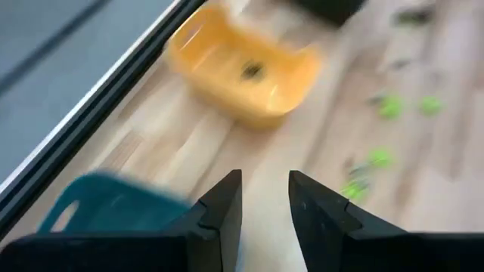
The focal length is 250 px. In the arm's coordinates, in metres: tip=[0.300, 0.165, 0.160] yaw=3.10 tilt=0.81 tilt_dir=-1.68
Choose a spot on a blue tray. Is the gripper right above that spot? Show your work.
Blue tray: at (119, 207)
Going straight down, the gripper lands at: (244, 225)
Offset right in the image ~ -0.129 m
Offset up in the image ~ 0.015 m
Image right, in the arm's axes = (cos(yaw), sin(yaw)) = (cos(3.10), sin(3.10)) = (-0.999, 0.042)
Image up, in the arm's axes = (-sin(yaw), cos(yaw)) = (-0.042, -0.999)
Move = offset right * image right + offset up * image up = -0.129 * (-0.999, 0.042) + 0.015 * (-0.042, -0.999) = (0.128, -0.020) m
Goal = tip + move = (0.300, 0.165) + (0.128, -0.020) = (0.428, 0.145) m
Distance to move = sqrt(0.128**2 + (-0.020)**2) = 0.130 m
Lined up (within 0.02 m)? 0.130 >= 0.02, so no
